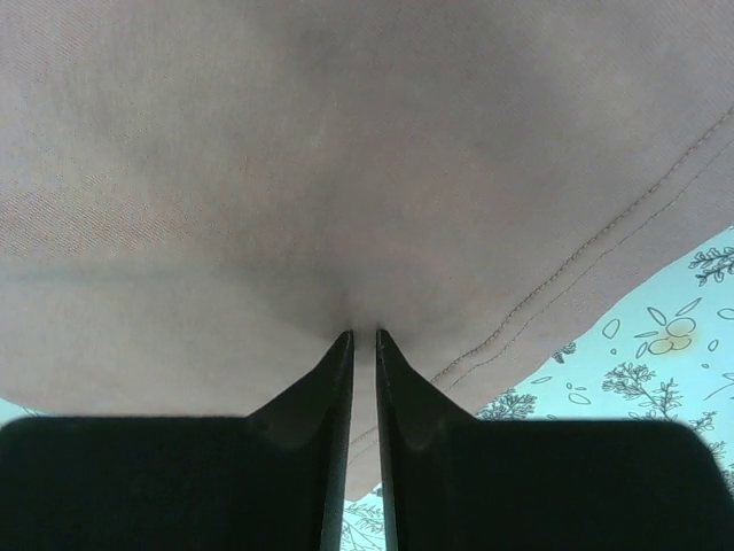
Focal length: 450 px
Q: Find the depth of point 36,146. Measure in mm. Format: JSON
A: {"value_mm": 109}
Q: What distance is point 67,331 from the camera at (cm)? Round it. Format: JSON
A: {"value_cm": 15}
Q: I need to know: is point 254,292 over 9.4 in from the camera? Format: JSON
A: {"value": false}
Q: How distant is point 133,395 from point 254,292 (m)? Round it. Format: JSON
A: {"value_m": 0.08}
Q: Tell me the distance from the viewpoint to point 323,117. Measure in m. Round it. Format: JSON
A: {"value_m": 0.10}
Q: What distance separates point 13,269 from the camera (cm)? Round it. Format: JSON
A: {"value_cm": 13}
